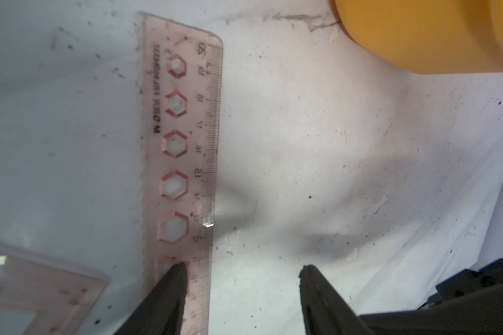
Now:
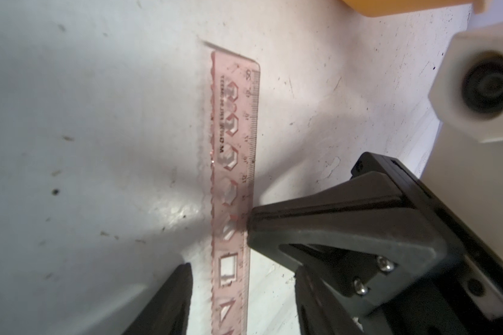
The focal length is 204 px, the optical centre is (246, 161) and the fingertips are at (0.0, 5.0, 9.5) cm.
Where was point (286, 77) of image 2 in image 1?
[342, 128]
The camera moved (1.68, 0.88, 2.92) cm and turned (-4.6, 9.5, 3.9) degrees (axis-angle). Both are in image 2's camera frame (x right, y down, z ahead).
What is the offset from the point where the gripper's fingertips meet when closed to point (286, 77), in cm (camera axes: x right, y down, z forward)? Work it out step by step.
Same point in image 1: (342, 128)
Lens distortion: small
Corrected for the turn = (342, 128) rotated by (4.6, -9.5, -3.9) degrees = (302, 108)
Parallax in y = 108 - 77 = 31 px
Pixels from centre = 108 - 161 = -53 px
Depth = (focal length * move down - pixels from centre * move ahead) / parallax = (204 * 0.88 - (-53) * 2.92) / 31 = (179.52 - (-154.76)) / 31 = 334.28 / 31 = 10.8 cm
Right of the camera ~ 2.1 cm
Down from the camera ~ -4.2 cm
From the fingertips = (right, down, depth) - fingertips = (2.1, -4.2, 10.8) - (0.0, 5.0, 9.5) = (2.1, -9.2, 1.3) cm
Would closing now pinch that exact spot? no
